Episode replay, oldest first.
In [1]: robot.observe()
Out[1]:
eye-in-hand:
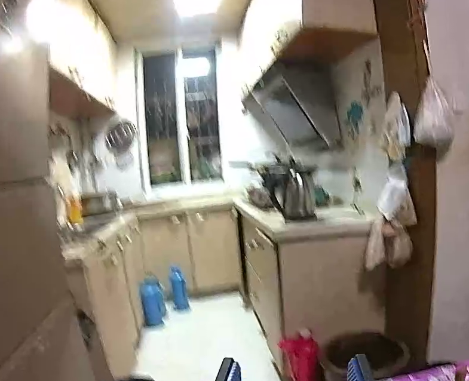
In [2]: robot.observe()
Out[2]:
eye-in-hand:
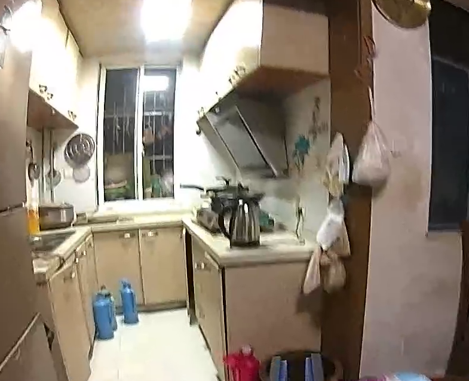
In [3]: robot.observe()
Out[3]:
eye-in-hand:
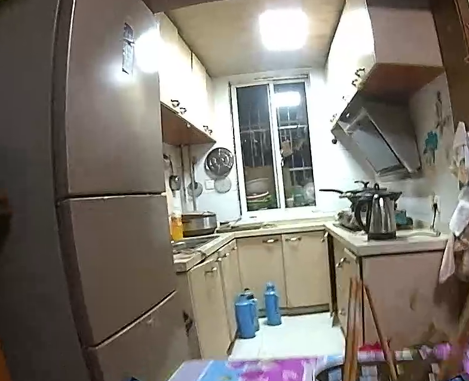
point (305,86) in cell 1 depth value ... 2.1 m
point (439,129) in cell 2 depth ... 1.7 m
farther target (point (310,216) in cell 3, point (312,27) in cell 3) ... point (310,216) in cell 3
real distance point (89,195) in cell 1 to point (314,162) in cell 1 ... 1.8 m
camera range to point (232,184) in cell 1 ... 3.5 m
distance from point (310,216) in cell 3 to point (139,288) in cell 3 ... 2.7 m
